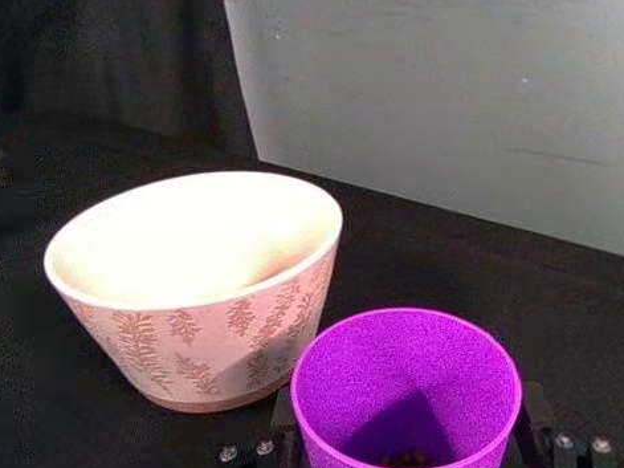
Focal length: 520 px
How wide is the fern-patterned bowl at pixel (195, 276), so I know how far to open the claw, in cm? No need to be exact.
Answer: Around 11 cm.
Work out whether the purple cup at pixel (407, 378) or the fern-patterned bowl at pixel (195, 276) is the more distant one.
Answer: The fern-patterned bowl.
